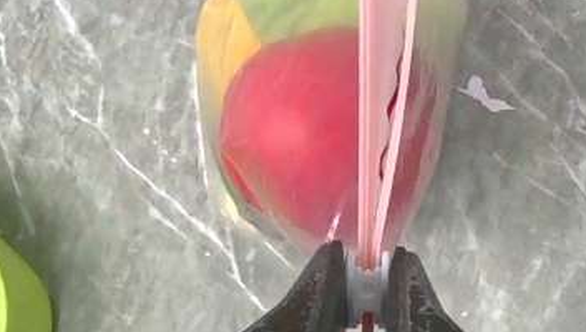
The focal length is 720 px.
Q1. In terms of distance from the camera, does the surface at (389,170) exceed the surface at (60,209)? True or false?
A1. false

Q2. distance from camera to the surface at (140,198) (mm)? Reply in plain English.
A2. Approximately 489 mm.

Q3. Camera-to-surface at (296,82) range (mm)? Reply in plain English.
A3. The depth is 212 mm.

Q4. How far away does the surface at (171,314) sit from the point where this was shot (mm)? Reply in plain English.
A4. Depth: 463 mm.

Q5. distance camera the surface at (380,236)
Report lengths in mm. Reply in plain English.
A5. It's roughly 143 mm from the lens.

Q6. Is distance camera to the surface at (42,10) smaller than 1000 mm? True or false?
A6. true

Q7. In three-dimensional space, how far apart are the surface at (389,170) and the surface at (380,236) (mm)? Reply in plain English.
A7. It comes to 14 mm.

